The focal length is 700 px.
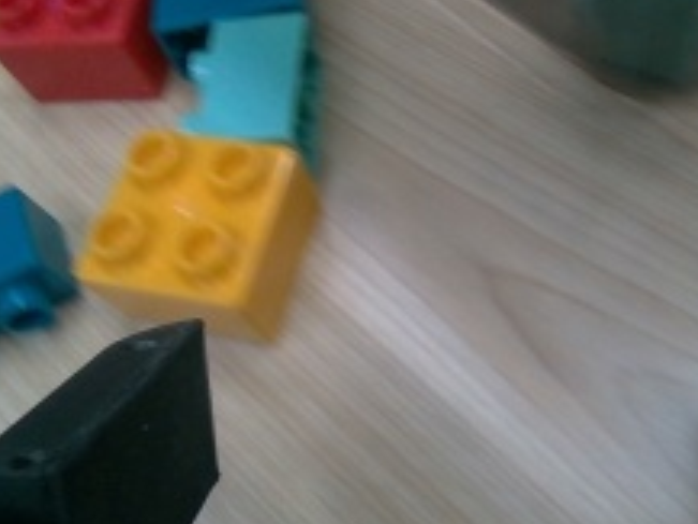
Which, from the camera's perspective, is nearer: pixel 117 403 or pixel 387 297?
pixel 117 403

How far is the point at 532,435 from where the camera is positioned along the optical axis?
11.3 centimetres

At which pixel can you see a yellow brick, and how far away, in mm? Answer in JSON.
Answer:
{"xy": [201, 233], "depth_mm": 122}

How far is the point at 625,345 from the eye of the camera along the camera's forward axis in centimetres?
11.6

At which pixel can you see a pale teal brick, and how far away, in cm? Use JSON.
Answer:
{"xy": [265, 78], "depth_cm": 14.2}

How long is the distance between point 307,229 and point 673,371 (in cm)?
7.2

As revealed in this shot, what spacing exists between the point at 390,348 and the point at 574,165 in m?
0.051

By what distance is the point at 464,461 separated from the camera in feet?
0.374

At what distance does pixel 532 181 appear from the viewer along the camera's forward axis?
135 millimetres

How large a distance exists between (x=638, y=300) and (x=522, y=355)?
0.023 metres

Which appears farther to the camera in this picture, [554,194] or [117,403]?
[554,194]

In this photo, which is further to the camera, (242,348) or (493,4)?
(493,4)

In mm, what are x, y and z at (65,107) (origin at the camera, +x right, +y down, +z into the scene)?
(-64, -35, 172)

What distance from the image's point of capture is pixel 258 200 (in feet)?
0.409

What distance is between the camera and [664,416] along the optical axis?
0.109 m

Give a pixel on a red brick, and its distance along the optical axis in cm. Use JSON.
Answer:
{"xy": [82, 11], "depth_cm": 15.2}

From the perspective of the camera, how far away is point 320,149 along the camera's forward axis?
150 millimetres

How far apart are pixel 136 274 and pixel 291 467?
42mm

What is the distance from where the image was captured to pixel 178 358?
0.089m

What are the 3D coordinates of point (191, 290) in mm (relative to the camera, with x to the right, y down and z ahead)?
(-26, 5, 120)
